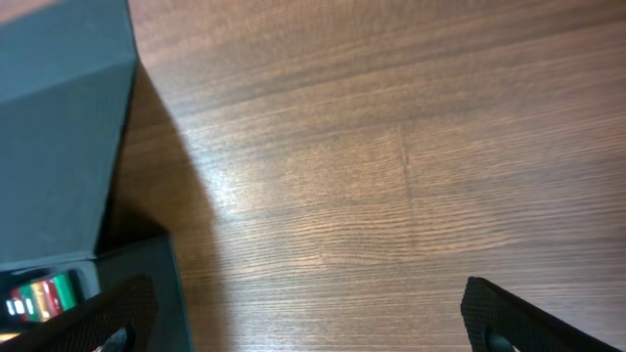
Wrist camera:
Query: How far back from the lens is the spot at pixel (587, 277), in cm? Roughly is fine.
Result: 22 cm.
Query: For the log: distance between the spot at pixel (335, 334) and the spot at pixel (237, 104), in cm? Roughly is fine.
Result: 21 cm.
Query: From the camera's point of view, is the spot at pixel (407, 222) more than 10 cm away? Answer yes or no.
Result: Yes.
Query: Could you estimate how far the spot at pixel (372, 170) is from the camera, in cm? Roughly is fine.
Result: 25 cm.
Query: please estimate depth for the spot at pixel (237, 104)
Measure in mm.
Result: 272 mm.
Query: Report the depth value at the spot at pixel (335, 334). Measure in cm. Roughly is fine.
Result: 26 cm.
